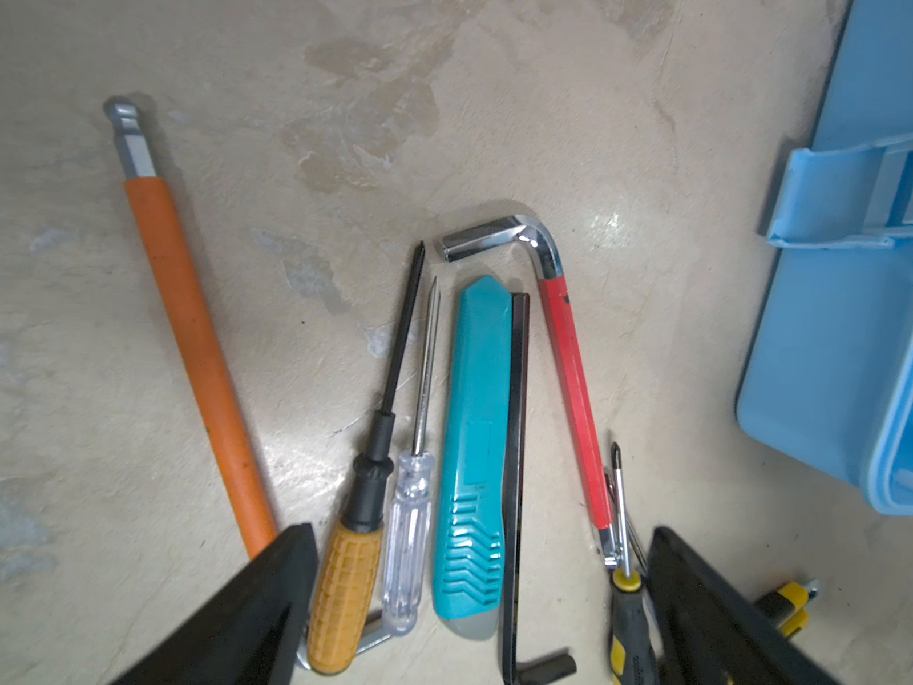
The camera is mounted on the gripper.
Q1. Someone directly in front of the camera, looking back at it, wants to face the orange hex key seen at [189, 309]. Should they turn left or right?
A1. Right.

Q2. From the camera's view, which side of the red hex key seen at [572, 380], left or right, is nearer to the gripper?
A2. Left.

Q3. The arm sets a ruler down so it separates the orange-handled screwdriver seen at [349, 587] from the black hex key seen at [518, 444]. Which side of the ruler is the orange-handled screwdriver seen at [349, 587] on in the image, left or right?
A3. Left.

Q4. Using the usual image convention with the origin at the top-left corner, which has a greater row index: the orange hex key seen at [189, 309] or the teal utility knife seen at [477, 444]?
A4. The teal utility knife.

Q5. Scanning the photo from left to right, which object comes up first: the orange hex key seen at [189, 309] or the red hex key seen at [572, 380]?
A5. The orange hex key.

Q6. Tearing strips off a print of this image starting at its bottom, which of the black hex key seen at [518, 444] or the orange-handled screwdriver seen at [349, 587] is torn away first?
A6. The orange-handled screwdriver.

